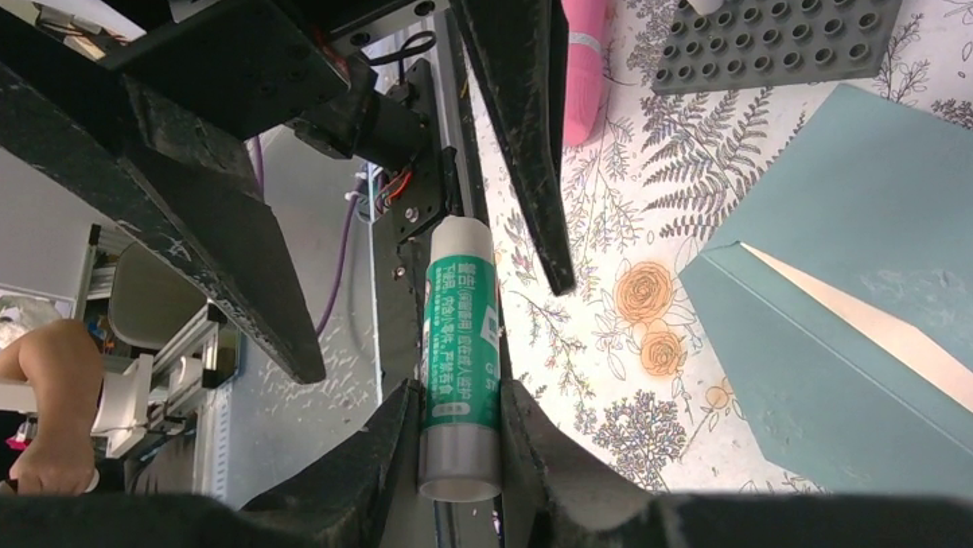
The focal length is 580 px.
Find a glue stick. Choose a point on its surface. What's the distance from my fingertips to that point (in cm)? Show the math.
Where the fingertips would meet: at (461, 392), depth ≈ 14.9 cm
Glue stick: at (460, 471), depth ≈ 12.3 cm
Ahead = object depth - fingertip depth = 12.3 - 14.9 = -2.6 cm
Right of the fingertips ≈ 0.0 cm
Down from the fingertips ≈ 1.4 cm
Distance = sqrt(ahead^2 + right^2 + down^2) = sqrt((-2.6)^2 + 0.0^2 + 1.4^2) = 3.0 cm
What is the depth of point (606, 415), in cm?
36.3
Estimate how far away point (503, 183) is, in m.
0.482
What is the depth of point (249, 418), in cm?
73.6
